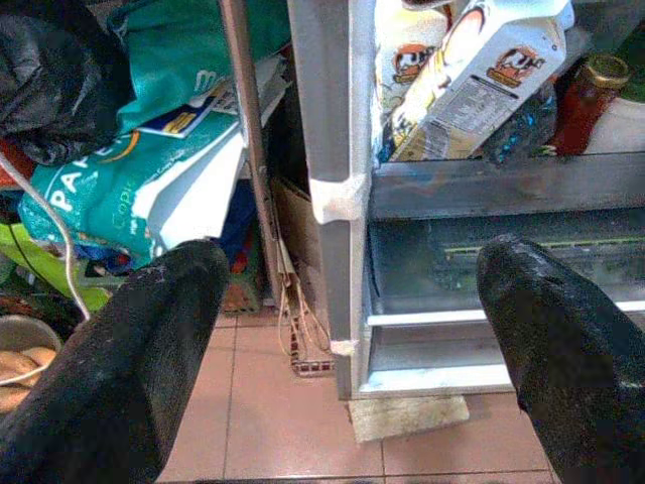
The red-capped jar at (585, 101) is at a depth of 374 mm.
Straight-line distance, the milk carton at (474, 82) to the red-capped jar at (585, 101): 121 mm.
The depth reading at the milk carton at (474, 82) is 341 mm.
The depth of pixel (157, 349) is 65 mm.
